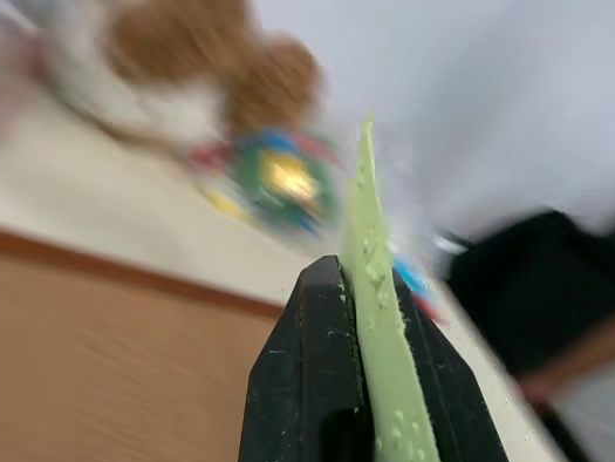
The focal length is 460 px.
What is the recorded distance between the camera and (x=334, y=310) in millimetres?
72

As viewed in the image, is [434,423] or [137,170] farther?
[137,170]

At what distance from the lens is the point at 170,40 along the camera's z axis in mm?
296

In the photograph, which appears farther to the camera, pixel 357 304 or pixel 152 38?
pixel 152 38

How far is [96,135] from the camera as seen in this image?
0.37 meters

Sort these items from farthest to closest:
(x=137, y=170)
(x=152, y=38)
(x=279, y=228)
(x=279, y=228), (x=137, y=170), (x=152, y=38)

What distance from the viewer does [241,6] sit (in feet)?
1.05

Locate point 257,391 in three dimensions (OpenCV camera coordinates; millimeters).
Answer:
(-7, 22, 63)

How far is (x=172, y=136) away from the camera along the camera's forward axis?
0.37m

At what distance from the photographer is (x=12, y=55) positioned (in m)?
0.24

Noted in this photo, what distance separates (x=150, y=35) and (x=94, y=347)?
0.20 metres

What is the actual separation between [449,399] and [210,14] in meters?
0.30

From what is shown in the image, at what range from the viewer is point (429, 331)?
69mm

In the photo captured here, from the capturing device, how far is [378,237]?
72 millimetres

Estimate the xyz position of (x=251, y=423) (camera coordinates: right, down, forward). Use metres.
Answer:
(-0.007, 0.025, 0.059)

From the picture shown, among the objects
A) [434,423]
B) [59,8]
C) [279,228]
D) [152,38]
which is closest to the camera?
[434,423]

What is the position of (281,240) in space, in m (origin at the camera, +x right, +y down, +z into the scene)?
(-0.028, 0.011, 0.484)

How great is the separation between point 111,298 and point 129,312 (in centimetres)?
1.3

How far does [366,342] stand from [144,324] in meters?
0.23

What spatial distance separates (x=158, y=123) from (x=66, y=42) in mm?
83

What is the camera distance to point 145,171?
0.40 meters

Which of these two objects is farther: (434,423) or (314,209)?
(314,209)
